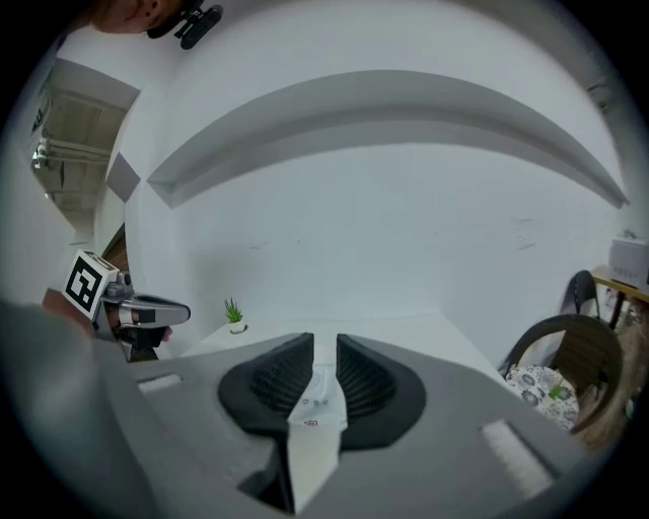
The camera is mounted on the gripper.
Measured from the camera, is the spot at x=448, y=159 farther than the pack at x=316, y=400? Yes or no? yes
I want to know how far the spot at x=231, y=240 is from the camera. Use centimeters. 55.7 cm
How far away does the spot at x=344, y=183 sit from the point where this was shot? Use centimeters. 45.1 cm
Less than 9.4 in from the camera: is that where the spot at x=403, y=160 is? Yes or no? no
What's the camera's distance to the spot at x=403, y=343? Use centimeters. 34.5 cm
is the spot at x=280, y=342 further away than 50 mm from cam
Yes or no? yes
